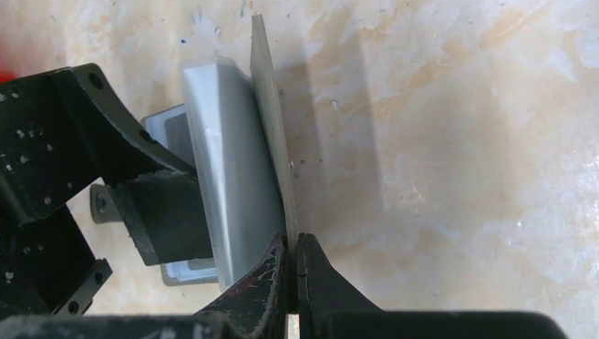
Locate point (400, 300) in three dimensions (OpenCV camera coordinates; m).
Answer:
(0.045, 0.059, 0.173)

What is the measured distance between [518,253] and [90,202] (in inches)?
10.17

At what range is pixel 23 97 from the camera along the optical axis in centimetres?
15.3

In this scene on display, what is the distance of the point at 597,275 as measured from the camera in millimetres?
139

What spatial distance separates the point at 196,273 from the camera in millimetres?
219

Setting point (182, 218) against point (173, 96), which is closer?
point (182, 218)

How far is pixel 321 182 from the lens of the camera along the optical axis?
19.2 centimetres

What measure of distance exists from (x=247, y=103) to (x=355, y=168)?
0.188ft

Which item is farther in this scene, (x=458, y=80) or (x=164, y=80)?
(x=164, y=80)

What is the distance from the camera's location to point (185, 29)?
0.234m

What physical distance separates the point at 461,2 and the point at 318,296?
13.9 cm

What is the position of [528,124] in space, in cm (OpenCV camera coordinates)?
(8.9, -1.7, 15.1)

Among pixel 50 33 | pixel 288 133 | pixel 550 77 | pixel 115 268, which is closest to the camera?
pixel 550 77

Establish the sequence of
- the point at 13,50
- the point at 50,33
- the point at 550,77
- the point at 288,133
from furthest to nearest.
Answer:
the point at 13,50 → the point at 50,33 → the point at 288,133 → the point at 550,77

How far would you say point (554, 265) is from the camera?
0.478 feet

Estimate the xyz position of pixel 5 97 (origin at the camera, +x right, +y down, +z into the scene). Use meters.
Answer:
(-0.107, -0.026, 0.146)

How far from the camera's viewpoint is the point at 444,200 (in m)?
0.165

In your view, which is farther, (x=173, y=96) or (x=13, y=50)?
(x=13, y=50)

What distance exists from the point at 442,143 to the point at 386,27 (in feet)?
0.190

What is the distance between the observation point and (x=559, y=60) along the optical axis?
14.6 centimetres

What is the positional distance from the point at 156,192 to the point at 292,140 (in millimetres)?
69

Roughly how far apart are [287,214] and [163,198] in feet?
0.232

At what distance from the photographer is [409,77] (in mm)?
173
